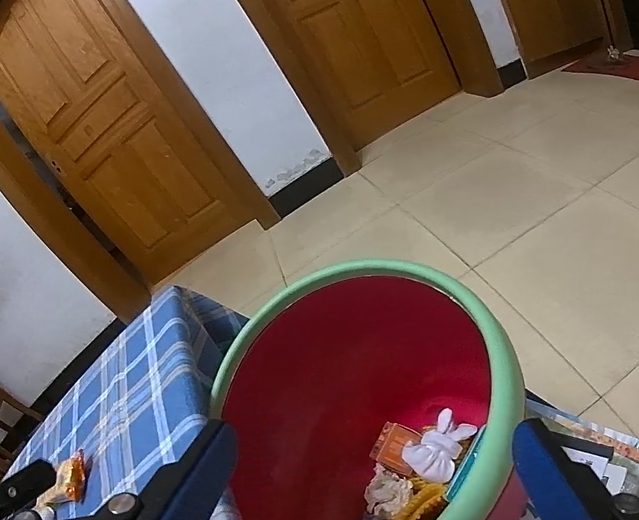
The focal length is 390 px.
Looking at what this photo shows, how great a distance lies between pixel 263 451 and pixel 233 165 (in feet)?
5.003

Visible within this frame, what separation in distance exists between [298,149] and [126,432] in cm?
158.6

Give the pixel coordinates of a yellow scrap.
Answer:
(409, 519)

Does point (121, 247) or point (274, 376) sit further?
point (121, 247)

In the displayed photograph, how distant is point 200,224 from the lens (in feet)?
6.676

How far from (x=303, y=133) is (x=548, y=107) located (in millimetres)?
1114

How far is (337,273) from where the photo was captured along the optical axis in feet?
1.032

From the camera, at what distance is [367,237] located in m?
1.373

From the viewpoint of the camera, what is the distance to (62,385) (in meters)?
1.933

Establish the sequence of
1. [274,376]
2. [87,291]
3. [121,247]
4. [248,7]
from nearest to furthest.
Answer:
[274,376] → [248,7] → [87,291] → [121,247]

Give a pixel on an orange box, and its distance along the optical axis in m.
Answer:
(394, 445), 0.388 m

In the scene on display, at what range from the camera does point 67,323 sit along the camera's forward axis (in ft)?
5.905

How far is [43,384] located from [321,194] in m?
1.994

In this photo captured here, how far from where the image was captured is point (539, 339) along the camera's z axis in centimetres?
72.9

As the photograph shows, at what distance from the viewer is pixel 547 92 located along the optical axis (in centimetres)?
157.5

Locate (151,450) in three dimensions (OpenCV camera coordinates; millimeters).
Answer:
(-135, 140, 258)

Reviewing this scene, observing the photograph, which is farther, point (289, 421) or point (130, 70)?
point (130, 70)

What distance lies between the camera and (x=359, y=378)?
38.9cm

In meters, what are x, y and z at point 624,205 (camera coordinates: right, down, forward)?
(0.838, -0.189, 0.852)
